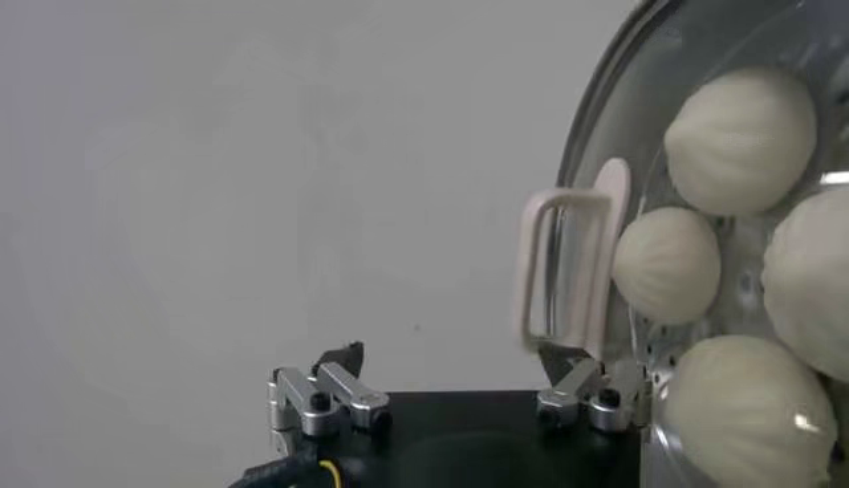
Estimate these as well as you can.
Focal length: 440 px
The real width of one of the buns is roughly 66 mm.
